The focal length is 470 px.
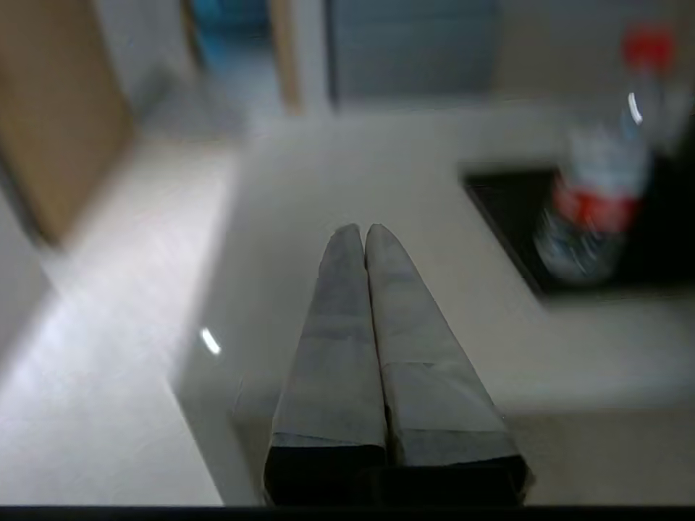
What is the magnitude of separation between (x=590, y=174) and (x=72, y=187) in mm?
2429

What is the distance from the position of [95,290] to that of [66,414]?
2.056 feet

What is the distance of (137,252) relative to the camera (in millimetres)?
2126

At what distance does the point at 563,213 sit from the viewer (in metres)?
0.45

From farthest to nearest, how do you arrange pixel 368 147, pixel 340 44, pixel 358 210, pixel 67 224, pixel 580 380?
1. pixel 67 224
2. pixel 340 44
3. pixel 368 147
4. pixel 358 210
5. pixel 580 380

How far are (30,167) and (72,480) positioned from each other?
4.329ft

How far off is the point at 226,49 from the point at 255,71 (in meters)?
0.46

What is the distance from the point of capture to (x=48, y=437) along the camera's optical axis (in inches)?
53.45

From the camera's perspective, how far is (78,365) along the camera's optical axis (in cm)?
158.0

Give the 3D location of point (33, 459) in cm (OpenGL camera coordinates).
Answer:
(-91.7, -58.1, -130.4)

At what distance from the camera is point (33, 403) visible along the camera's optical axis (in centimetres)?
145.6

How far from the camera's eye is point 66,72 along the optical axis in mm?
2255

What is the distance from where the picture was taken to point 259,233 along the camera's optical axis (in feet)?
1.87

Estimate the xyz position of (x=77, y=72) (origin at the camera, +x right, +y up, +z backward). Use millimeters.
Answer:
(-1411, 985, -2377)

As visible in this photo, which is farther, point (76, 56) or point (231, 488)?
point (76, 56)

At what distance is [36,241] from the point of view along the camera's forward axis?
6.868 ft

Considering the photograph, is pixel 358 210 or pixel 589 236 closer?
pixel 589 236

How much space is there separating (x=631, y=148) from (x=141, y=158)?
3100 millimetres

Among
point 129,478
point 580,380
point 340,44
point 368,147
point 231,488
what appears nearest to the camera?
point 580,380

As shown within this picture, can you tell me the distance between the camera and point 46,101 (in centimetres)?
205.3

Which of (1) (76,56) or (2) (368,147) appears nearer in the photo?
(2) (368,147)

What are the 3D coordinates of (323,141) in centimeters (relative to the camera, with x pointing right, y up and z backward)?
(-4.1, 20.2, -79.8)

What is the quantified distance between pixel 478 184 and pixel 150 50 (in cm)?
430.0
